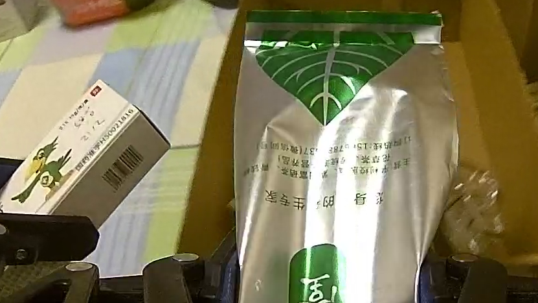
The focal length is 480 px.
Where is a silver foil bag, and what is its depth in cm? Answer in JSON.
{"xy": [344, 106], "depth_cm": 13.6}
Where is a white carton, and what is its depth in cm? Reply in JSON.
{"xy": [92, 158], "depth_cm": 17.0}
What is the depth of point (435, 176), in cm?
12.1
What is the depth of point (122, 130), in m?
0.18
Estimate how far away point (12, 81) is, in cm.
59.9
